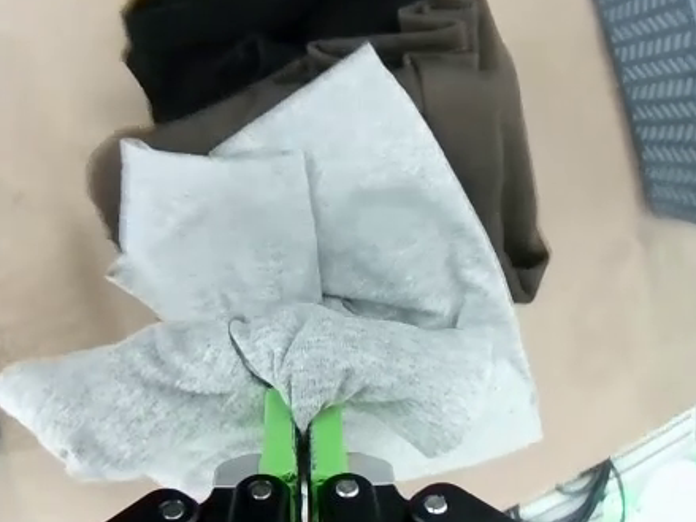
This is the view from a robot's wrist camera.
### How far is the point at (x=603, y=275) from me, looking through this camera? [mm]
486 millimeters.

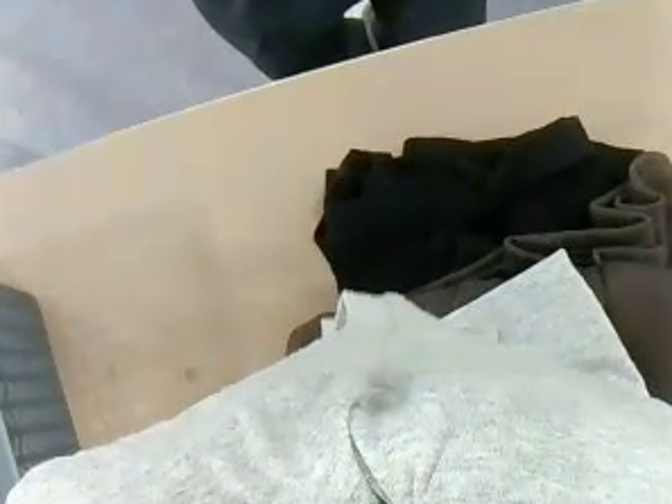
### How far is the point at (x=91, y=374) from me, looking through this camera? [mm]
587 millimeters.

